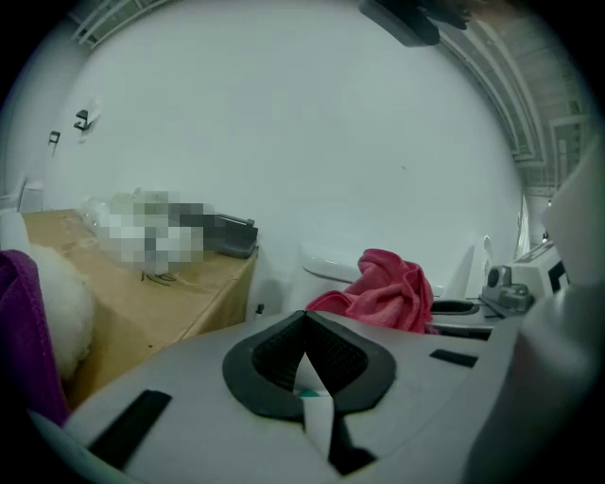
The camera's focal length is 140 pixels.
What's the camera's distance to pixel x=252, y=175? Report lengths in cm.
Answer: I'd estimate 37.0 cm.
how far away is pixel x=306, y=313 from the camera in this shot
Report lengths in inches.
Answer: The camera is 3.9 in from pixel x=306, y=313.
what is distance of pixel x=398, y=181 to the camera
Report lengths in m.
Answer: Approximately 0.420 m.
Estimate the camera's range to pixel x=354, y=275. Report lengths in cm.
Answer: Somewhere near 20.9 cm.
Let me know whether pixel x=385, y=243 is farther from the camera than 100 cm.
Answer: No
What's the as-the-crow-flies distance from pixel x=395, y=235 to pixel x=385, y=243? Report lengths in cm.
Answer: About 5.1 cm apart.
